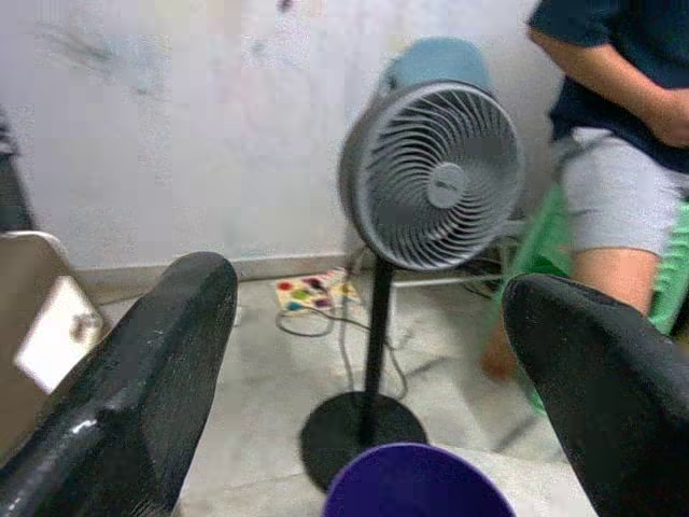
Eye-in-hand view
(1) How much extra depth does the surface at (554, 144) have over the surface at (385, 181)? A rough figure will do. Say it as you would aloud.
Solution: Four hundred thirty-four millimetres
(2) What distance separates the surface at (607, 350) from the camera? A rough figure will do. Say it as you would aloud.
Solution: Sixty-nine millimetres
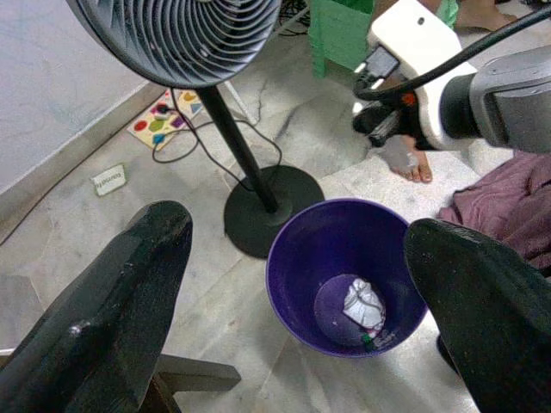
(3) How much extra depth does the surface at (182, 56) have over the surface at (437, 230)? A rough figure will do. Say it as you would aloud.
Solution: Three hundred thirty-three millimetres
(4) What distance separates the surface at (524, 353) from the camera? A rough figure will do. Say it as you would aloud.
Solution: Sixty-one millimetres
